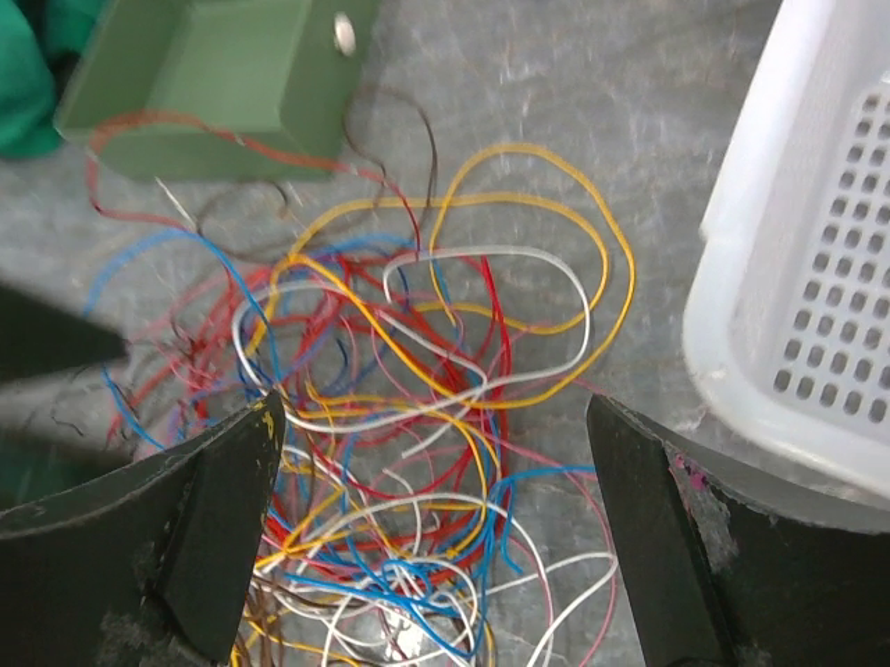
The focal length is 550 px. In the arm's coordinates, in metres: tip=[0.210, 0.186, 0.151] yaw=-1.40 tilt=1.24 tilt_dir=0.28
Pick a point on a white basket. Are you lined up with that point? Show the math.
White basket: at (786, 327)
Spot straight below the gripper: (523, 467)
Gap right in the image ≈ 0.131 m
Gap up in the image ≈ 0.060 m
Image right, in the arm's axes = (cos(yaw), sin(yaw)) = (cos(-1.40), sin(-1.40)) = (0.170, -0.985)
Image up, in the arm's axes = (-sin(yaw), cos(yaw)) = (0.985, 0.170)
Move = gap right · image right + gap up · image up = 0.131 · (0.170, -0.985) + 0.060 · (0.985, 0.170) = (0.081, -0.119) m
Goal = tip + move = (0.210, 0.186) + (0.081, -0.119) = (0.291, 0.067) m
Distance to move = √(0.081² + (-0.119)²) = 0.144 m
Lined up (within 0.02 m)? 0.144 ≥ 0.02, so no
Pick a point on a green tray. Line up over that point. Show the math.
Green tray: at (257, 68)
Spot straight below the gripper: (523, 467)
Gap right in the image ≈ -0.191 m
Gap up in the image ≈ 0.317 m
Image right, in the arm's axes = (cos(yaw), sin(yaw)) = (cos(-1.40), sin(-1.40)) = (0.170, -0.985)
Image up, in the arm's axes = (-sin(yaw), cos(yaw)) = (0.985, 0.170)
Move = gap right · image right + gap up · image up = -0.191 · (0.170, -0.985) + 0.317 · (0.985, 0.170) = (0.280, 0.242) m
Goal = tip + move = (0.210, 0.186) + (0.280, 0.242) = (0.490, 0.428) m
Distance to move = √(0.280² + 0.242²) = 0.370 m
Lined up before moving (within 0.02 m)? 0.370 ≥ 0.02, so no
